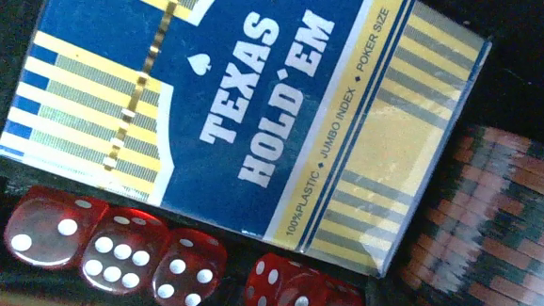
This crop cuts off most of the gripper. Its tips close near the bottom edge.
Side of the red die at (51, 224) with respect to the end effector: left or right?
The lateral correction needed for the red die at (51, 224) is to the left.
